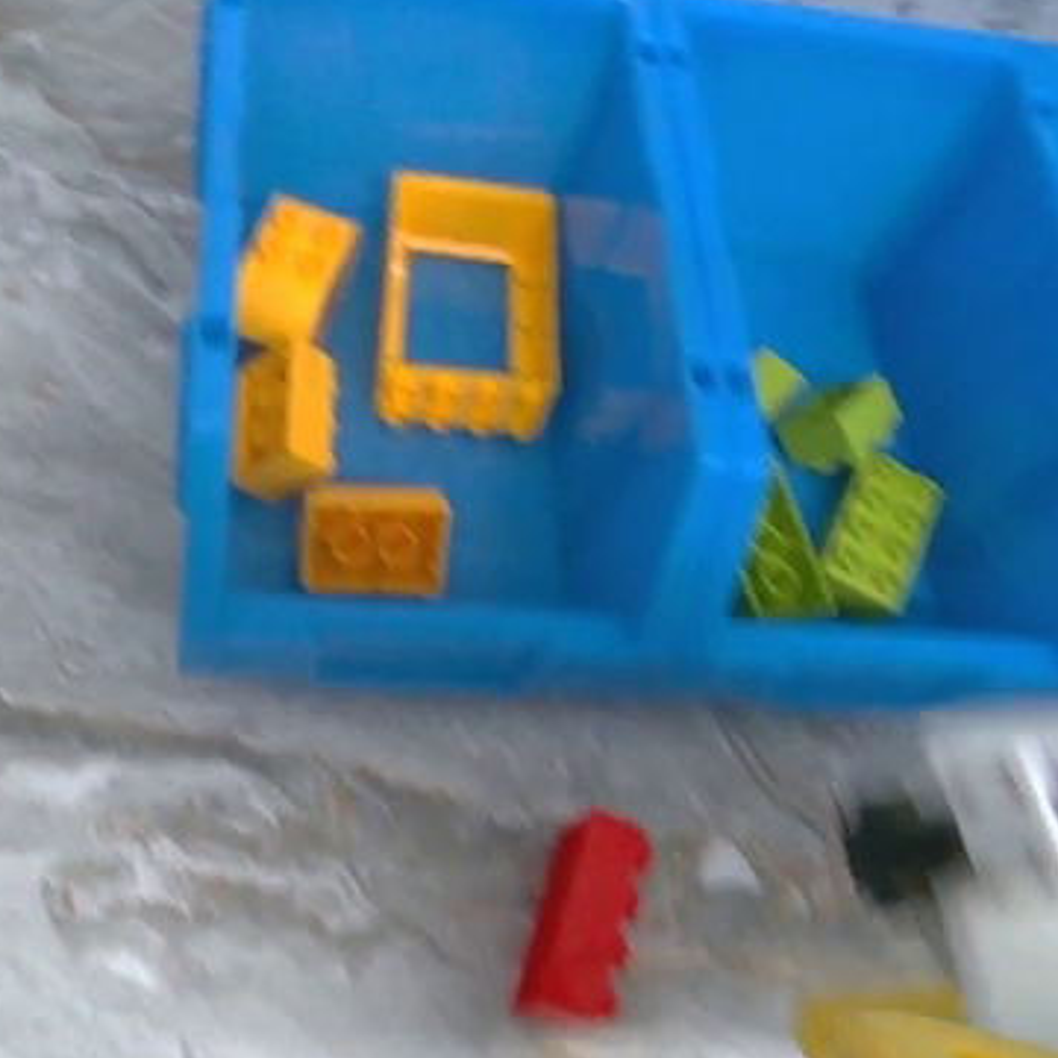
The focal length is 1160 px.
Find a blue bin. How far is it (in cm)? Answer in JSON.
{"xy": [415, 645], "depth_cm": 34.9}
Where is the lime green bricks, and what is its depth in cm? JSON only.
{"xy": [883, 536], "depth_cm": 43.4}
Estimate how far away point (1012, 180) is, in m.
0.421
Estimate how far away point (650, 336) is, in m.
0.363
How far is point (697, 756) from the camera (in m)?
0.410
